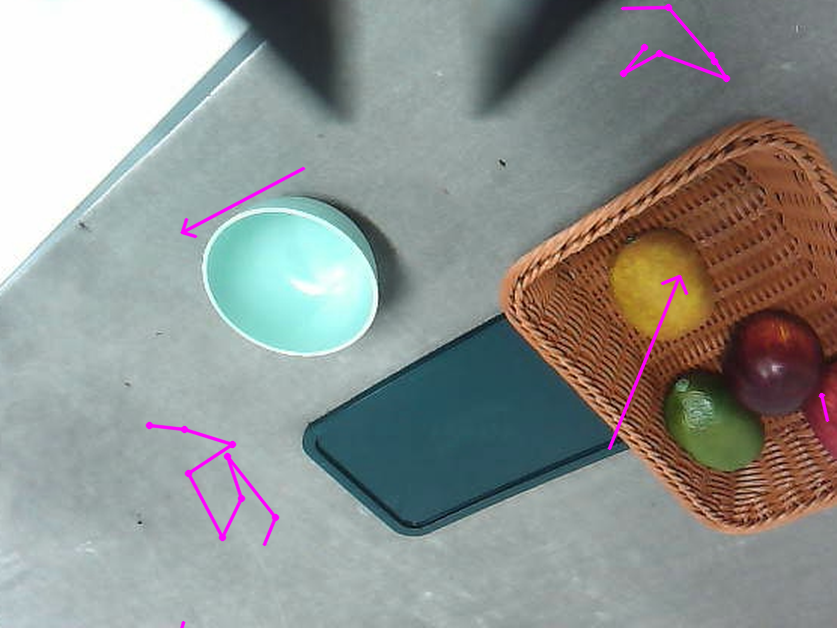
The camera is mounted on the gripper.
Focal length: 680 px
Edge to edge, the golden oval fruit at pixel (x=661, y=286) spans 2.3 inches.
